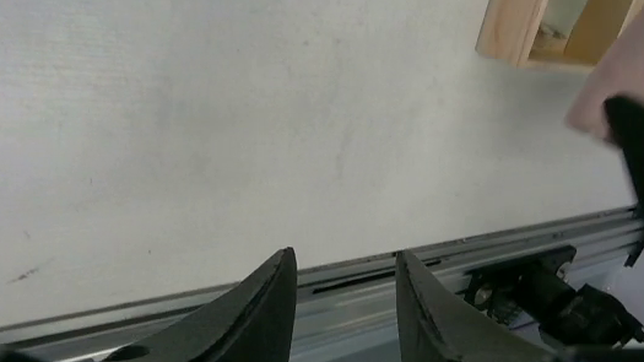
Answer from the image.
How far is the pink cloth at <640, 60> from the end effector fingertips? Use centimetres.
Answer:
24.8 cm
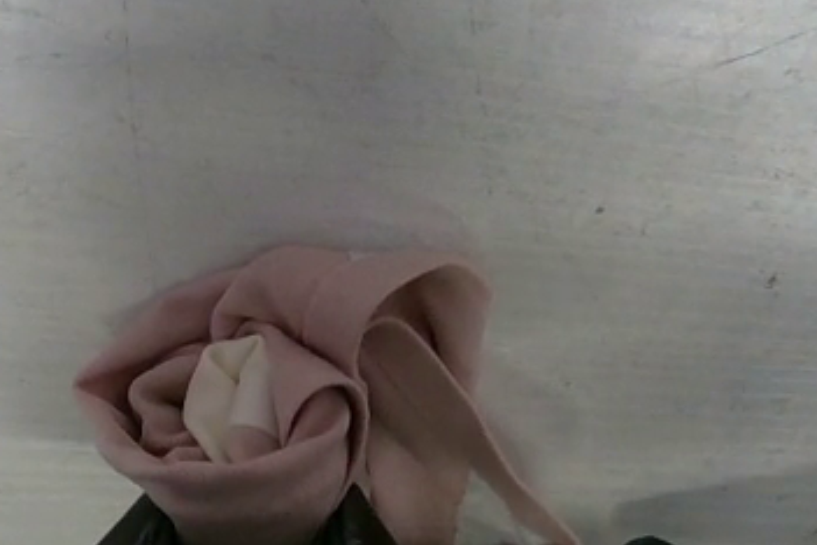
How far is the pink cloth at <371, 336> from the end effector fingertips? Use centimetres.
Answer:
3.3 cm
